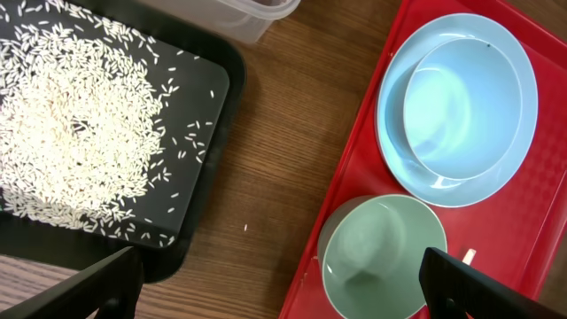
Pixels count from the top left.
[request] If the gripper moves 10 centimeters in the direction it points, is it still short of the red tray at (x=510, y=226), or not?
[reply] Yes.
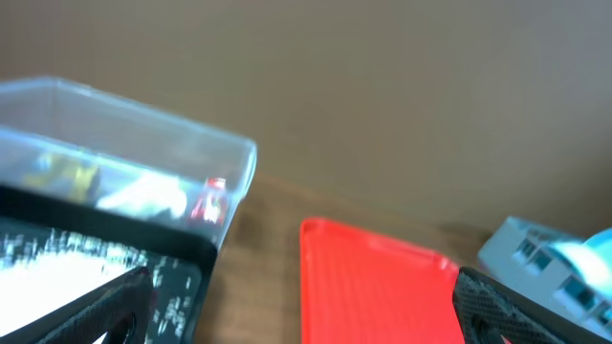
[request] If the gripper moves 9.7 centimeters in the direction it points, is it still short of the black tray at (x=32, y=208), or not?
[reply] Yes.
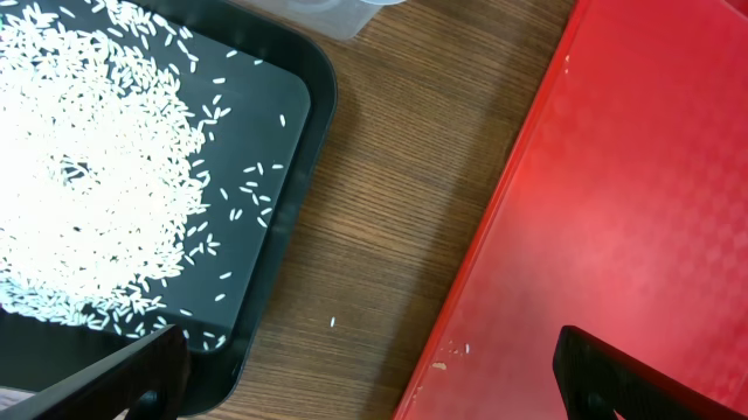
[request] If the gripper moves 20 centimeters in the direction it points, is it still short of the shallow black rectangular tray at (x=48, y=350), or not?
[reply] No.
